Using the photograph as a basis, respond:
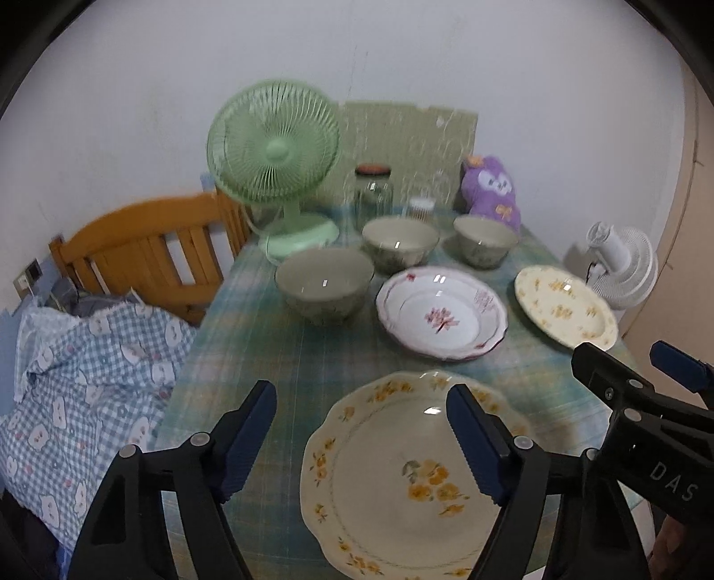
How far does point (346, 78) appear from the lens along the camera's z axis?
16.92 inches

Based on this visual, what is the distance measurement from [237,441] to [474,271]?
0.471m

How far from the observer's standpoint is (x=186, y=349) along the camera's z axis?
0.644 metres

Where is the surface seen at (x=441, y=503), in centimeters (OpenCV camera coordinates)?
(7.1, 16.7, 18.8)

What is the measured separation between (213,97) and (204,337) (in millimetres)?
543

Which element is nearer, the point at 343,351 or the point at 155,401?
the point at 343,351

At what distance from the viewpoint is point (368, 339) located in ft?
1.133

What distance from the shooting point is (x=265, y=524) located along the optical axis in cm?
17.8

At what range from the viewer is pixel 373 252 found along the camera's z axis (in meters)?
0.408

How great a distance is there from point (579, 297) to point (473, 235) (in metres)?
0.237

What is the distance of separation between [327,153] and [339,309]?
0.829 feet

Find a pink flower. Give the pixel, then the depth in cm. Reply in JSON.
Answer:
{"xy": [442, 312], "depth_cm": 37.0}

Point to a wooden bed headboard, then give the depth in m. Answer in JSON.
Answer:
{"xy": [147, 250], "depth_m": 0.633}

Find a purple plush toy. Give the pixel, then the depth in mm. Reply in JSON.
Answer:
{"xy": [491, 188], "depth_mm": 510}

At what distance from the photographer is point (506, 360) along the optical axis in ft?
1.019

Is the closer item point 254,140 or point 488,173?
point 254,140

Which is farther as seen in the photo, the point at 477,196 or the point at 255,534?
the point at 477,196

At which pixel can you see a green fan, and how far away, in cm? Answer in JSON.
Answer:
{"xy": [275, 147], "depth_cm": 32.7}

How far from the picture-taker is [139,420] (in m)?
0.395

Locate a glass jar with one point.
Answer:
(373,188)

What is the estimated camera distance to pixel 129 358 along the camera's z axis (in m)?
0.542

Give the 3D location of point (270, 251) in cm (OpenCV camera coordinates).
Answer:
(-17.3, -11.7, 50.5)
